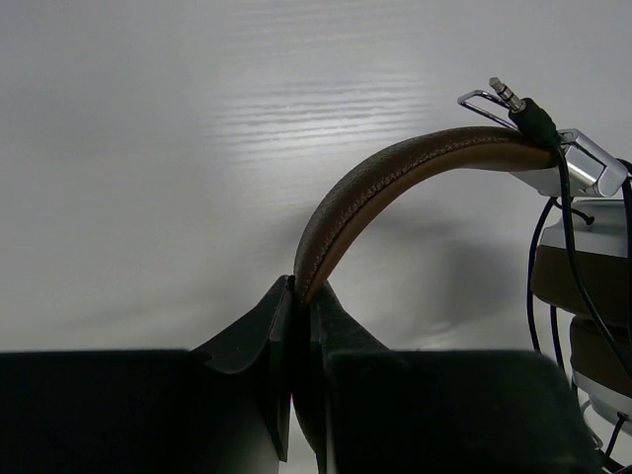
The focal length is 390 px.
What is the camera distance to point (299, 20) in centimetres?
20.8

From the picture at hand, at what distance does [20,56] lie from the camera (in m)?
0.18

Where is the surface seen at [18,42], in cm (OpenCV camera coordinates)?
(-13.9, -9.2, 17.7)

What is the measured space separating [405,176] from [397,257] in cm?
11.6

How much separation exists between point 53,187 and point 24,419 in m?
0.19

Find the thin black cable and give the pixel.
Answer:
(531, 264)

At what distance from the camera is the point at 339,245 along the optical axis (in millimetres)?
118

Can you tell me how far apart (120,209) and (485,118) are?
0.22 m

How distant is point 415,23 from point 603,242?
16.0 cm

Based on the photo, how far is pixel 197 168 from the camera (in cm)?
19.9

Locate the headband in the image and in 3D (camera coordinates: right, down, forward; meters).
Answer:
(395, 171), at (0.024, -0.022, 0.119)

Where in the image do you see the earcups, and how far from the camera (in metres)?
(592, 272), 0.147 metres

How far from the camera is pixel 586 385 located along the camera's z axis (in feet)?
0.51

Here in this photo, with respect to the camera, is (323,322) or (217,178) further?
(217,178)

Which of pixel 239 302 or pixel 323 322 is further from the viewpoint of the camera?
pixel 239 302

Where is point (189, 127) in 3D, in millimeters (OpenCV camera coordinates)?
(-67, -59, 197)

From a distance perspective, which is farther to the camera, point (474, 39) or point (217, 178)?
point (474, 39)

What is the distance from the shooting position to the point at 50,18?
18.0 cm

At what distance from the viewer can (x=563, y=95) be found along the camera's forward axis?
0.827ft

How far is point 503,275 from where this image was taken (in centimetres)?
24.8
